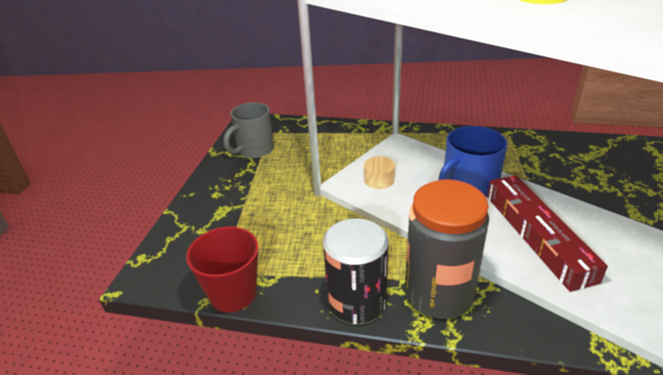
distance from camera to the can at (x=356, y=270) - 534 millimeters
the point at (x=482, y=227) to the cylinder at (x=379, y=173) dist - 269 millimeters
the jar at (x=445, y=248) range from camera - 519 millimeters
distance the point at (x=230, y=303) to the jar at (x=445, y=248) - 269 millimeters
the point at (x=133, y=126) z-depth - 2725 millimeters
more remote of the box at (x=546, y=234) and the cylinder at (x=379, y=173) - The cylinder
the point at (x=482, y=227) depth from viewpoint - 521 millimeters
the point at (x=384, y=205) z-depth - 750 millimeters
